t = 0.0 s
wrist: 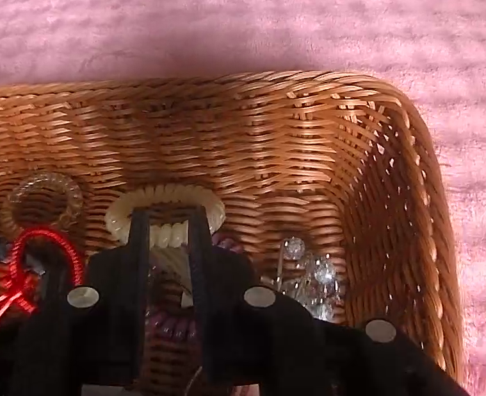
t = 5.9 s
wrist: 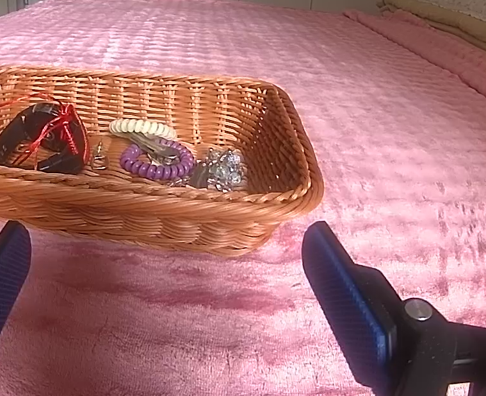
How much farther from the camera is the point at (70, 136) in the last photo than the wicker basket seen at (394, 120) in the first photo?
3.3 in

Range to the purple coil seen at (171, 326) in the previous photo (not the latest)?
about 6.3 in

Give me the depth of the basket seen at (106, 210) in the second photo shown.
about 8.2 in

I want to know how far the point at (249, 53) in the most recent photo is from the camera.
about 25.8 in

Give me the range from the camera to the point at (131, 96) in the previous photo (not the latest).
about 7.3 in

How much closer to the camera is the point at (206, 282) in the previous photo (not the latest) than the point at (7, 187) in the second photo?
3.7 in

